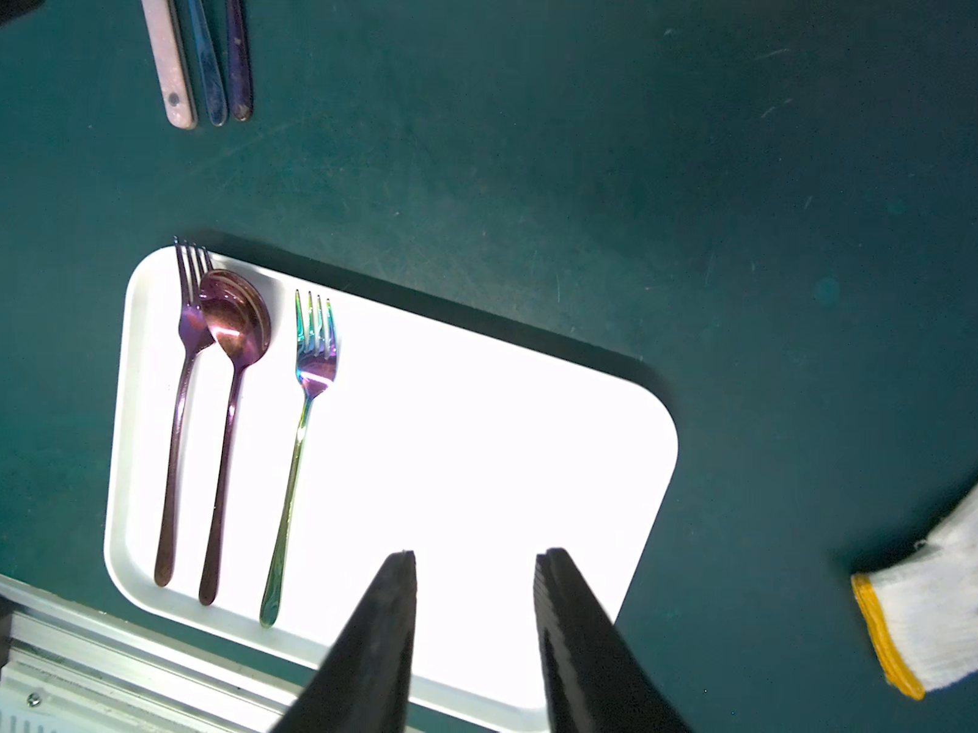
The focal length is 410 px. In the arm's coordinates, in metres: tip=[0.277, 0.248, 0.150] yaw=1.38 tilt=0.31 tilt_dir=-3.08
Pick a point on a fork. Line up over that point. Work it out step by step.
Fork: at (318, 347)
Spot straight below the gripper: (495, 411)
Gap right in the picture ~ -0.099 m
Gap up in the picture ~ 0.033 m
Picture right, in the arm's axes = (cos(yaw), sin(yaw)) = (cos(1.38), sin(1.38)) = (0.190, 0.982)
Picture up, in the arm's axes = (-sin(yaw), cos(yaw)) = (-0.982, 0.190)
Move = gap right * picture right + gap up * picture up = -0.099 * (0.190, 0.982) + 0.033 * (-0.982, 0.190) = (-0.051, -0.091) m
Target = tip + move = (0.277, 0.248) + (-0.051, -0.091) = (0.226, 0.157) m
Distance to move = sqrt((-0.051)**2 + (-0.091)**2) = 0.104 m
Lined up before moving (within 0.02 m)? 0.104 >= 0.02, so no
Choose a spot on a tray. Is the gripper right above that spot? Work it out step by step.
Tray: at (481, 451)
Spot straight below the gripper: (495, 411)
Gap right in the picture ~ -0.008 m
Gap up in the picture ~ -0.023 m
Picture right, in the arm's axes = (cos(yaw), sin(yaw)) = (cos(1.38), sin(1.38)) = (0.190, 0.982)
Picture up, in the arm's axes = (-sin(yaw), cos(yaw)) = (-0.982, 0.190)
Move = gap right * picture right + gap up * picture up = -0.008 * (0.190, 0.982) + (-0.023) * (-0.982, 0.190) = (0.021, -0.012) m
Target = tip + move = (0.277, 0.248) + (0.021, -0.012) = (0.298, 0.236) m
Distance to move = sqrt(0.021**2 + (-0.012)**2) = 0.024 m
Lined up (within 0.02 m)? 0.024 >= 0.02, so no
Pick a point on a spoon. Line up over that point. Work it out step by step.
Spoon: at (233, 306)
Spot straight below the gripper: (495, 411)
Gap right in the picture ~ -0.140 m
Gap up in the picture ~ 0.053 m
Picture right, in the arm's axes = (cos(yaw), sin(yaw)) = (cos(1.38), sin(1.38)) = (0.190, 0.982)
Picture up, in the arm's axes = (-sin(yaw), cos(yaw)) = (-0.982, 0.190)
Move = gap right * picture right + gap up * picture up = -0.140 * (0.190, 0.982) + 0.053 * (-0.982, 0.190) = (-0.079, -0.127) m
Target = tip + move = (0.277, 0.248) + (-0.079, -0.127) = (0.198, 0.121) m
Distance to move = sqrt((-0.079)**2 + (-0.127)**2) = 0.150 m
Lined up before moving (within 0.02 m)? 0.150 >= 0.02, so no
